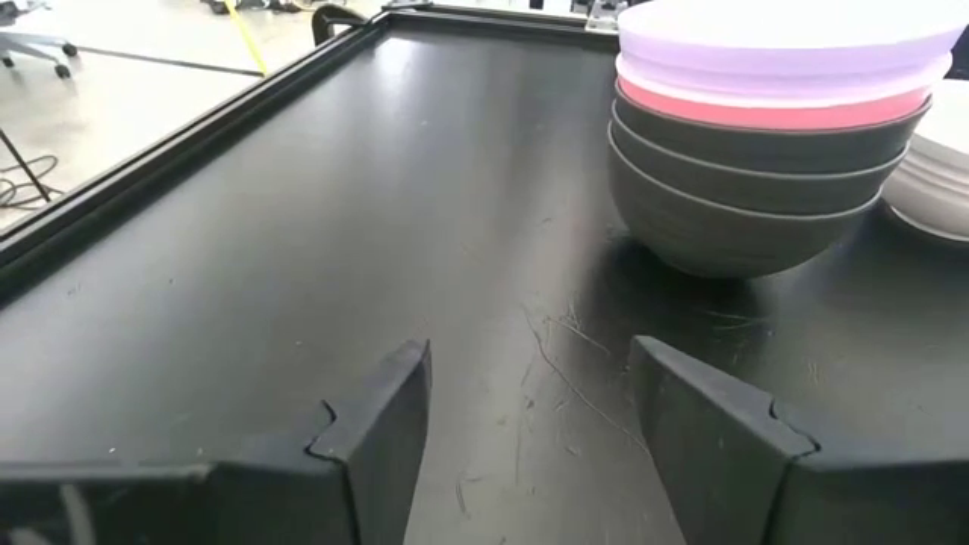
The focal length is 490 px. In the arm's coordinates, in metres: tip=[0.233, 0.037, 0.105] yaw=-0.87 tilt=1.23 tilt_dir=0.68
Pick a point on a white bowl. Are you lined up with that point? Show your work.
White bowl: at (927, 203)
Spot straight below the gripper: below the image
Offset right in the image ≈ 0.287 m
Offset up in the image ≈ 0.210 m
Image right, in the arm's axes = (cos(yaw), sin(yaw)) = (cos(-0.87), sin(-0.87)) = (0.645, -0.764)
Image up, in the arm's axes = (-sin(yaw), cos(yaw)) = (0.764, 0.645)
Move = offset right × image right + offset up × image up = 0.287 × (0.645, -0.764) + 0.210 × (0.764, 0.645) = (0.346, -0.084) m
Target = tip + move = (0.233, 0.037) + (0.346, -0.084) = (0.579, -0.047) m
Length of the move = √(0.346² + (-0.084)²) = 0.356 m
Lined up (within 0.02 m)? 0.356 ≥ 0.02, so no
